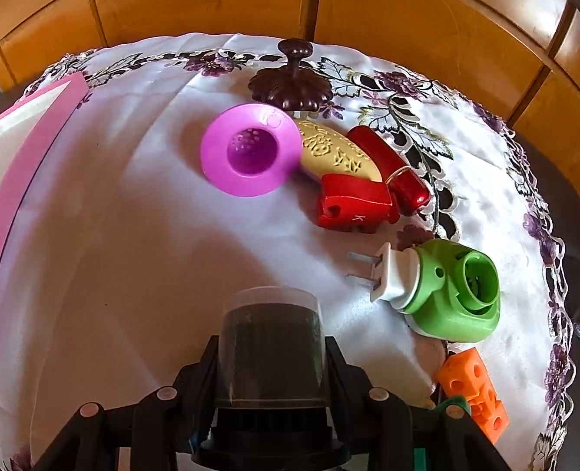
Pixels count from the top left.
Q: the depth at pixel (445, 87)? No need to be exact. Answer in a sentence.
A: It's 291 millimetres away.
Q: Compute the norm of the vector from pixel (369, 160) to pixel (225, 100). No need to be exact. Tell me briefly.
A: Close to 133 millimetres.
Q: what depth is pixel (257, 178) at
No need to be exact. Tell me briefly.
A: Roughly 153 millimetres.
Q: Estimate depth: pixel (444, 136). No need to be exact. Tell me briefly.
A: Roughly 221 millimetres.
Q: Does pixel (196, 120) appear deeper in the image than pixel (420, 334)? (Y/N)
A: Y
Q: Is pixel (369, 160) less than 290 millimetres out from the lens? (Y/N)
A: Y
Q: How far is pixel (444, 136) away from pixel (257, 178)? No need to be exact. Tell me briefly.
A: About 197 millimetres, straight-line.
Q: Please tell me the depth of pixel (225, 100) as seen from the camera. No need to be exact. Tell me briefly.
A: Roughly 204 millimetres.
